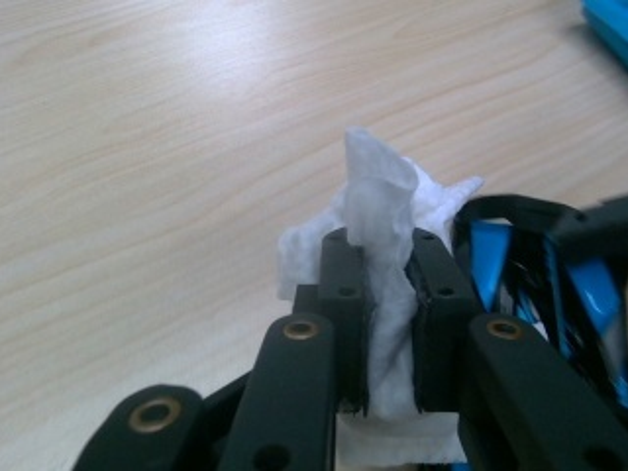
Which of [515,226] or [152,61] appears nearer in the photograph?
[515,226]

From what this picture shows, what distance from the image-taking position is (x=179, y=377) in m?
0.149

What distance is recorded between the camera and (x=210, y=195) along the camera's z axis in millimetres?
186

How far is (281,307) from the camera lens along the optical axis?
163mm

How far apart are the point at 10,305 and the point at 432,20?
0.861 ft

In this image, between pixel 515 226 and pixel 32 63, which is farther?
pixel 32 63

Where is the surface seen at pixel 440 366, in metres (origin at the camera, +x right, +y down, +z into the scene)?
(0.021, 0.022, 0.069)

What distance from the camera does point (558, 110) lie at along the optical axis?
228mm

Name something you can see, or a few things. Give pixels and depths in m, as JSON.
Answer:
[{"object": "white wipe", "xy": [379, 226], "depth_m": 0.086}]

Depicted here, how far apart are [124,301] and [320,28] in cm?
18.5

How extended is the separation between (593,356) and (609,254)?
0.036 meters

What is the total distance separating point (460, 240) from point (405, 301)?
0.247 feet

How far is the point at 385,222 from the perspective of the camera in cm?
8.6

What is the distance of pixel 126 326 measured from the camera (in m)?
0.156

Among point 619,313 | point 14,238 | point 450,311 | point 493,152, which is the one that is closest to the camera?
point 450,311

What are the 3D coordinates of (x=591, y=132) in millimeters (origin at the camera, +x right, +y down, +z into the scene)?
(150, -56, 221)

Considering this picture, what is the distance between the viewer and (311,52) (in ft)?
0.777

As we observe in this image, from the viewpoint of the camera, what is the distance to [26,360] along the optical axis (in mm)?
149
